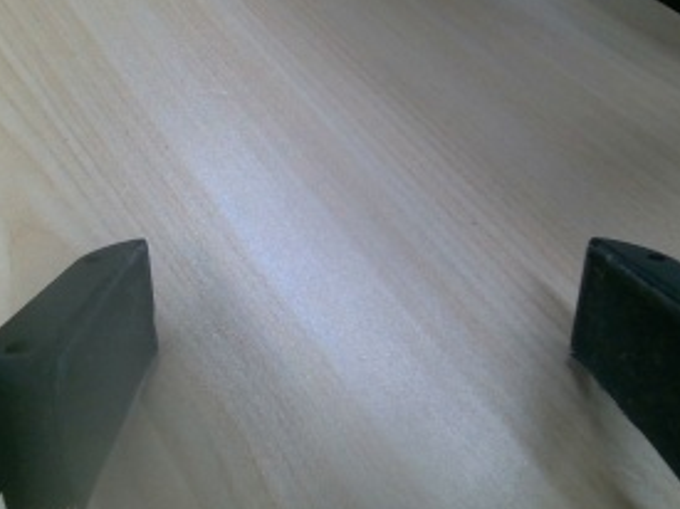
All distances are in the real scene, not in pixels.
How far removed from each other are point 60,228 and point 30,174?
18mm

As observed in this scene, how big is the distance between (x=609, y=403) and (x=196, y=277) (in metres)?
0.081

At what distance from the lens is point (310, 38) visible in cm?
14.1

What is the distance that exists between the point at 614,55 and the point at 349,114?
0.071m

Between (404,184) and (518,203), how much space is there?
25 mm

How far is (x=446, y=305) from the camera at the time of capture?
107mm

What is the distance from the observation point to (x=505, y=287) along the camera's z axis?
0.109 m

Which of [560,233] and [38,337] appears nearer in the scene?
[38,337]

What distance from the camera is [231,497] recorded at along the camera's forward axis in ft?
0.296

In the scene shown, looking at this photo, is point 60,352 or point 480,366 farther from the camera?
point 480,366

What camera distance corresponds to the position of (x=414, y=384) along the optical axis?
100 millimetres

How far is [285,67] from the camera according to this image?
0.136 metres

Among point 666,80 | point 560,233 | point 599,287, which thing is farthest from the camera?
point 666,80

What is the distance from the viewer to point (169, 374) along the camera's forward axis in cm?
9.9

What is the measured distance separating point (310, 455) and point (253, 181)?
0.194 feet

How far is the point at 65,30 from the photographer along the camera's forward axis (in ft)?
0.464

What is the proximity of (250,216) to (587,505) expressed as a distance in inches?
3.20

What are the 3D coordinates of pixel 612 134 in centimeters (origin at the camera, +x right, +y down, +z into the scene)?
(6.4, -2.8, 12.7)

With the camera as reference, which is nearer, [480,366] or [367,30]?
[480,366]

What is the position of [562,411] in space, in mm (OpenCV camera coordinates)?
(39, 28, 98)

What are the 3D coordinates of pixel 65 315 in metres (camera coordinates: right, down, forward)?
(-0.034, 0.008, 0.066)

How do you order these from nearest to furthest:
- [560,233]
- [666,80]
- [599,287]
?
[599,287]
[560,233]
[666,80]

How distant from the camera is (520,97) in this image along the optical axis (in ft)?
0.434
